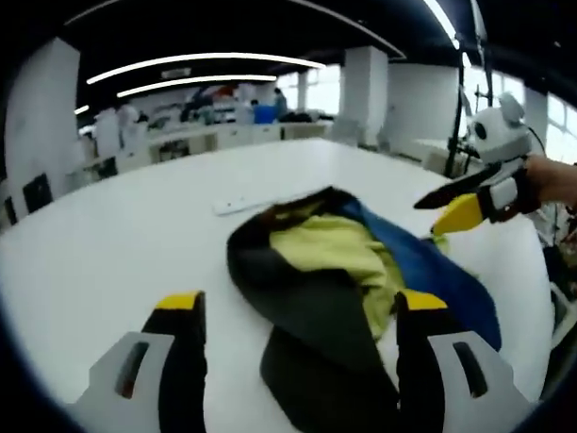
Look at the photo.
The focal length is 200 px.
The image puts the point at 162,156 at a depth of 3.68 m.
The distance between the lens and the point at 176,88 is 4.43 m.
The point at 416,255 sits 0.19 m from the camera.
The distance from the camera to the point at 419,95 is 3.30 m.
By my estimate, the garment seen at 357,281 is 0.17 m from the camera.
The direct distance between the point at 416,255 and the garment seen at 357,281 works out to 0.09 m.
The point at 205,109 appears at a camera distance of 4.57 m.
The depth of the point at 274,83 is 5.49 m.
